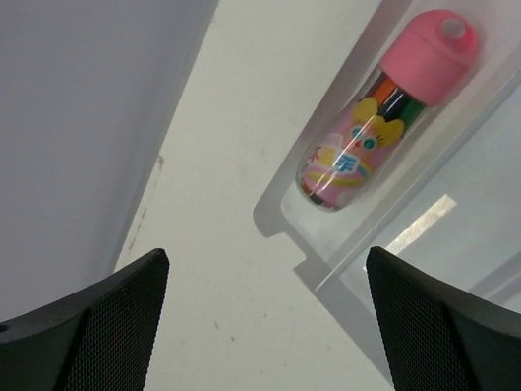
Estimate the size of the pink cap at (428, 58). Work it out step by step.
Actual span ≈ 4.7 cm
Opposite edges: (403, 88), (462, 18)
Span in pixels = √((462 - 403)² + (88 - 18)²) = 92 px
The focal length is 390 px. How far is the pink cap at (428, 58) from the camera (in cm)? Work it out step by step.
Depth = focal length · actual span / span in pixels = 390 · 4.7 / 92 = 19.9 cm
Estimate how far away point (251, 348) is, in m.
0.41
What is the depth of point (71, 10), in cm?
28.0
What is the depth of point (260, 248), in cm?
37.0
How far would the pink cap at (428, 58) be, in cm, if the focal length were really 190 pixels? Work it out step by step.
Depth = focal length · actual span / span in pixels = 190 · 4.7 / 92 = 9.7 cm
